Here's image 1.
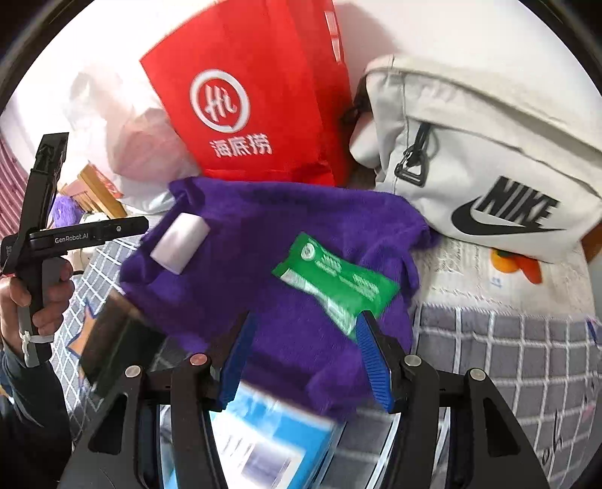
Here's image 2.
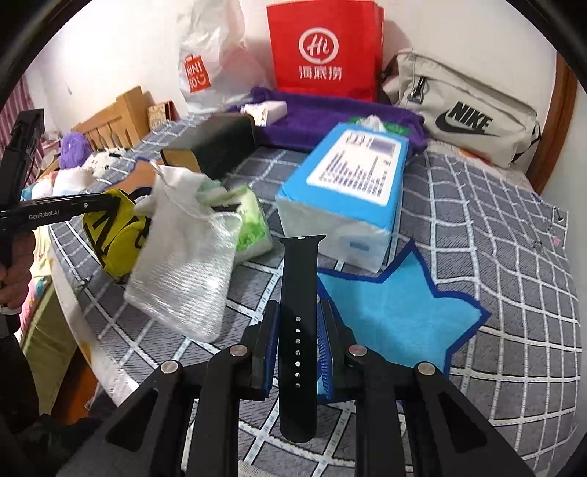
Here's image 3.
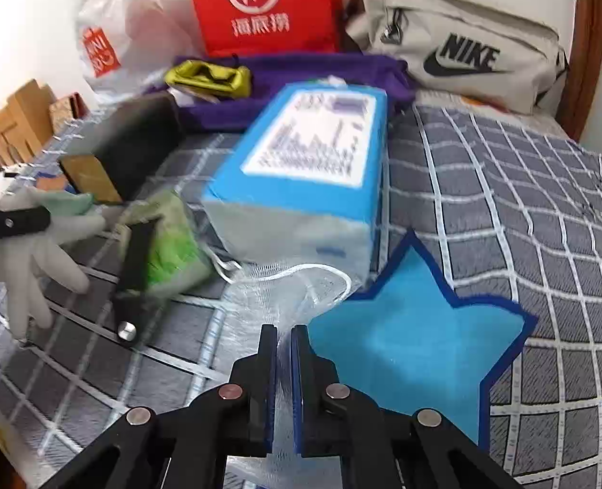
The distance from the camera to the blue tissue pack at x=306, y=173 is 14.7 centimeters.
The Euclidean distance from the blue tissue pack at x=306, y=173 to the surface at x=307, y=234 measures 3.1 centimeters.
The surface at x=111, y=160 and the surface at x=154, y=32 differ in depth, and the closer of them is the surface at x=111, y=160.
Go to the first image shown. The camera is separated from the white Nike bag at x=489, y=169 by 14.2 centimeters.
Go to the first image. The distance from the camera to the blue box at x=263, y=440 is 10.6 centimeters.
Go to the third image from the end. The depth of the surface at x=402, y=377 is 6.8 centimeters.
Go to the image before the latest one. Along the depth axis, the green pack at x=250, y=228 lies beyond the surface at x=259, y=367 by 12.1 centimeters.
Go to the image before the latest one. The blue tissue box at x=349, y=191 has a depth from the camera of 16.1 centimeters.
